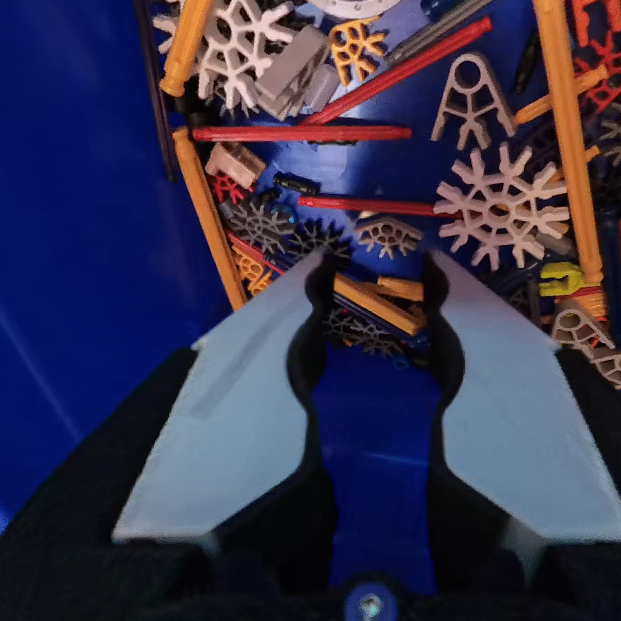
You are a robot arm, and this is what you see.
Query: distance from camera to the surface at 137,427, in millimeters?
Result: 83 millimeters or so.
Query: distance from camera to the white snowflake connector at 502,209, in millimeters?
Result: 135 millimeters or so.
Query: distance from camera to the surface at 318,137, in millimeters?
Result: 137 millimeters or so.
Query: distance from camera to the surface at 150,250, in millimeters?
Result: 154 millimeters or so.
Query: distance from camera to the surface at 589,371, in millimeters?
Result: 81 millimeters or so.
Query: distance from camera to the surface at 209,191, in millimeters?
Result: 158 millimeters or so.
